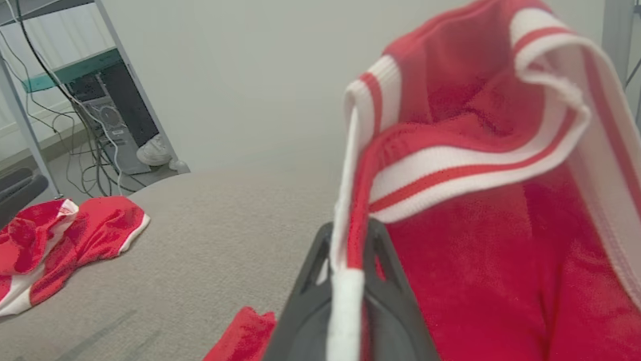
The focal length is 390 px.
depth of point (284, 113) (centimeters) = 83.5
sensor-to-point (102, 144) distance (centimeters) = 179.7
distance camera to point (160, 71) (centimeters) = 96.1
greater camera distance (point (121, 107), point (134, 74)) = point (121, 107)
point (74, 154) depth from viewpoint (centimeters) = 242.0
